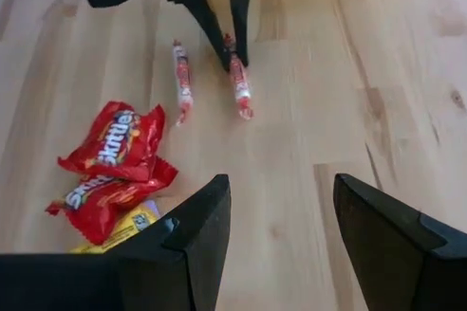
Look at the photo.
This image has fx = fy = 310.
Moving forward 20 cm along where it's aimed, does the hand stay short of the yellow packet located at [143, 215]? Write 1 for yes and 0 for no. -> 0
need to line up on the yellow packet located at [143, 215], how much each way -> left: 9.3 cm, down: 7.2 cm
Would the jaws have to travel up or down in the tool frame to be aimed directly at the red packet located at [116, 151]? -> down
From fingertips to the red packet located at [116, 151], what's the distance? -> 16.8 cm
